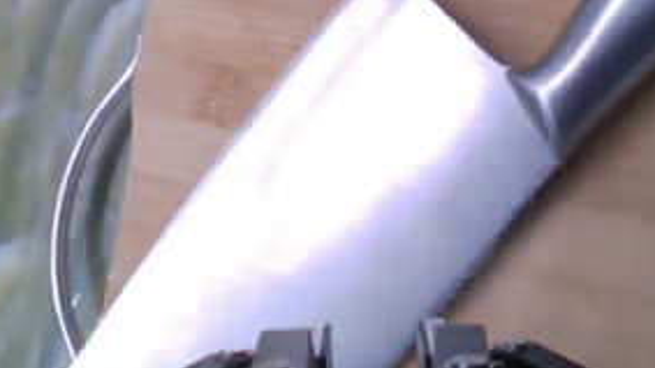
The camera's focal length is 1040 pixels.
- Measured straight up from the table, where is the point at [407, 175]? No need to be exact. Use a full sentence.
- Measured up from the table, the point at [407, 175] is at 30 millimeters.
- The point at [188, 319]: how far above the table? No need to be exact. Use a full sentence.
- The point at [188, 319] is 32 millimeters above the table.
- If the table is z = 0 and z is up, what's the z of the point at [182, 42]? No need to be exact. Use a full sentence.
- Relative to the table, the height of the point at [182, 42] is 18 millimeters.
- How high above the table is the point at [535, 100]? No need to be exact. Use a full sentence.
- Relative to the table, the height of the point at [535, 100] is 30 millimeters.
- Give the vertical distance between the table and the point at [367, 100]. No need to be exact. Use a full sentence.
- Measured up from the table, the point at [367, 100] is at 29 millimeters.
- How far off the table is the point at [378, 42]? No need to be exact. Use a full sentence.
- Measured up from the table, the point at [378, 42] is at 27 millimeters.
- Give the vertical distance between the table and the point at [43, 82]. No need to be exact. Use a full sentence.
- Measured up from the table, the point at [43, 82] is at 0 millimeters.
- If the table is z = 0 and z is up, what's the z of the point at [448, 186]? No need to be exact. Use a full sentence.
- The point at [448, 186] is 28 millimeters above the table.
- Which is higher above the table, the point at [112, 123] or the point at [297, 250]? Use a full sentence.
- The one that's higher is the point at [297, 250].
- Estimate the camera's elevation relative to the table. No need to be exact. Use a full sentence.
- The lens's height over the table is 322 millimeters.
